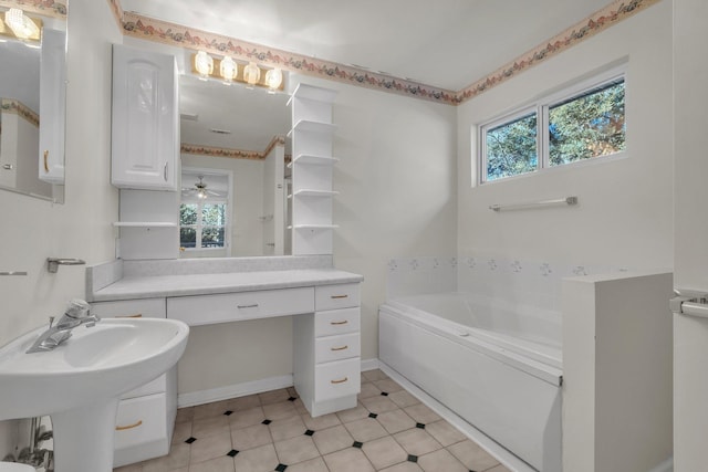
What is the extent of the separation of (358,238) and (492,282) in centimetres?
121

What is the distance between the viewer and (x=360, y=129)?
8.64ft

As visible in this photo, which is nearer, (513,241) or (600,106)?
(600,106)

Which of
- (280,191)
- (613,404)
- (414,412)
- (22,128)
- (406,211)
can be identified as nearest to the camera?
(22,128)

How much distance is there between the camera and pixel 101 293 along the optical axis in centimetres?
144

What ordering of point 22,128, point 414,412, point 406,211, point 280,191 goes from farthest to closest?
point 406,211
point 280,191
point 414,412
point 22,128

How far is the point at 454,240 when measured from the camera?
3049mm

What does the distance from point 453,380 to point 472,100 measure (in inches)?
93.6

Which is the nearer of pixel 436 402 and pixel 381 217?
pixel 436 402

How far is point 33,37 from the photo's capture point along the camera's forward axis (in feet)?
3.09

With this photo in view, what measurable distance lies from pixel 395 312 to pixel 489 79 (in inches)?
83.5

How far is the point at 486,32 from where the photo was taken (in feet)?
7.10

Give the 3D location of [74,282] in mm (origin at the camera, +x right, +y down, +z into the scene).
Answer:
(-1140, 190, 1307)

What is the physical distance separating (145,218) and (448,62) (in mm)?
2457

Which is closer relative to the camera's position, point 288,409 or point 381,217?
point 288,409

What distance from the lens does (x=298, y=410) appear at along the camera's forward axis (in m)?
2.02

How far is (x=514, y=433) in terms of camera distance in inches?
59.1

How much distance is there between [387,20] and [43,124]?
73.5 inches

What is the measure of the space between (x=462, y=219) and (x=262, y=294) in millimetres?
2048

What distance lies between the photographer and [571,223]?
2160 millimetres

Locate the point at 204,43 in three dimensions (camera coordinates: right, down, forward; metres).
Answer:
(-1.00, -1.29, 2.14)

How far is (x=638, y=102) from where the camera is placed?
183 cm

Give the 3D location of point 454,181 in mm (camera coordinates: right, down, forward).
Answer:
(955, -517, 3055)
